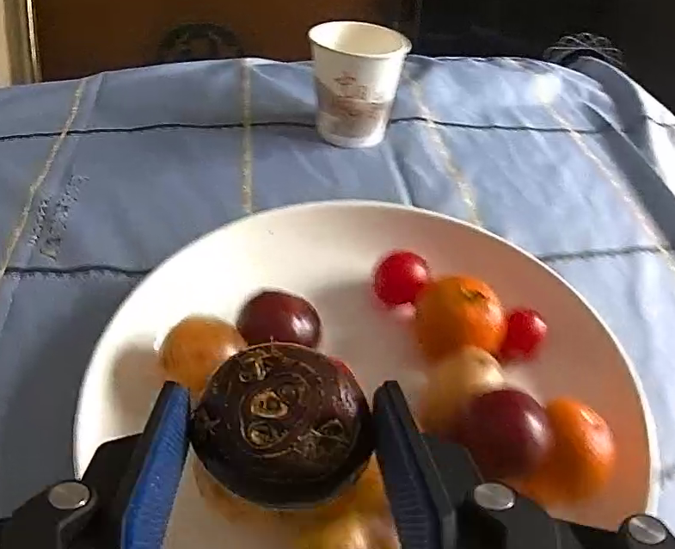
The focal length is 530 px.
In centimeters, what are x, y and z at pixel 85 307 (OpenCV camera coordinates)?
(-14.0, 1.9, 27.0)

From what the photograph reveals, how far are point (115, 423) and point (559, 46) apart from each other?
1306mm

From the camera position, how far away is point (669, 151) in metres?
0.451

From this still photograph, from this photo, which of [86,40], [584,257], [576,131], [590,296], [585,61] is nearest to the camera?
[590,296]

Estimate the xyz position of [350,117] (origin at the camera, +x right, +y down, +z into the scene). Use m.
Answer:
(0.011, -0.118, 0.386)

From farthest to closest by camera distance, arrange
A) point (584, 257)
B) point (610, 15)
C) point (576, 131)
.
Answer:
point (610, 15), point (576, 131), point (584, 257)

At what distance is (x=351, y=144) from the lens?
40.5cm

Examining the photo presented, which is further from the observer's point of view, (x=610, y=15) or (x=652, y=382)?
(x=610, y=15)

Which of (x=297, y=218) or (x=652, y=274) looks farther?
(x=652, y=274)

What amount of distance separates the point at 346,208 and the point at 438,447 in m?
0.212

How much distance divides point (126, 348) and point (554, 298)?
0.220m

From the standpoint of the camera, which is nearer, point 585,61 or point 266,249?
point 266,249

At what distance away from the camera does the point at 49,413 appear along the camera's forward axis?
22.4cm

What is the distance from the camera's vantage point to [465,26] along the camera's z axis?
1.099 metres

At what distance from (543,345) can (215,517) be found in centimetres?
18.6

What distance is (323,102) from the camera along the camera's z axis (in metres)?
0.387

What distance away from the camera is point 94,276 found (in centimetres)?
28.7

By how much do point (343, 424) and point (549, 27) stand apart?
1287mm

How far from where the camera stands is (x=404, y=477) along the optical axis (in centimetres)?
9.5

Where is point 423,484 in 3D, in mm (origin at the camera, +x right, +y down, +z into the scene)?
(16, 37, 87)

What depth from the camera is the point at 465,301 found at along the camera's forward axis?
9.59 inches

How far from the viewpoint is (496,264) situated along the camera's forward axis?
0.290 metres

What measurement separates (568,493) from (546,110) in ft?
1.357
